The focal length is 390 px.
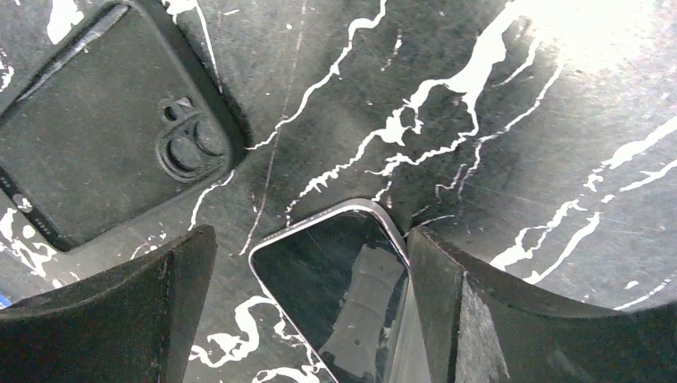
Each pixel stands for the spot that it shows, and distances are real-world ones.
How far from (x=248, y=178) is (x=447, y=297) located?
97mm

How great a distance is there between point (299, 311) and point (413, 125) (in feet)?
0.36

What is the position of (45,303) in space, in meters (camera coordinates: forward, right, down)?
(0.072, -0.056, 0.021)

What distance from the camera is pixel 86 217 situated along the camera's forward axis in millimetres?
208

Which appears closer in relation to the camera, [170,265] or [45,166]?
[170,265]

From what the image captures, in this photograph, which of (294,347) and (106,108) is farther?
(294,347)

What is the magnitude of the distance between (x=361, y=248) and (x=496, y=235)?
0.05 meters

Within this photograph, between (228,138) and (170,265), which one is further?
(228,138)

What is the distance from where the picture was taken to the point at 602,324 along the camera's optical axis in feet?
0.15

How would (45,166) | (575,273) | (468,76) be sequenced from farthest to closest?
1. (45,166)
2. (575,273)
3. (468,76)

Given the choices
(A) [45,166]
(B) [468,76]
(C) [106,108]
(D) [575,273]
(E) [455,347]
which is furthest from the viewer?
(A) [45,166]

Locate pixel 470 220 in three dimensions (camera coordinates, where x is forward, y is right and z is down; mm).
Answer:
(143, 48, 11)

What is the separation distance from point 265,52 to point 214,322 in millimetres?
157

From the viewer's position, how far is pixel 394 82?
0.13 metres

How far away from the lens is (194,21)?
13.7 centimetres

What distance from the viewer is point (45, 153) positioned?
0.633ft

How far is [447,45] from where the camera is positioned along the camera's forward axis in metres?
0.12

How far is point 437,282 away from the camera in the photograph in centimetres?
11.0

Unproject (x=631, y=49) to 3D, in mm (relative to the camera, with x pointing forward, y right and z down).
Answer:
(105, 79, -38)

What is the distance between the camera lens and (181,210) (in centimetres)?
18.5

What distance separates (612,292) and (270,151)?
0.14 m

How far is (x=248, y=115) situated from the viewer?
0.489 ft

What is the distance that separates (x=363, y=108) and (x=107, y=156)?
0.13 meters
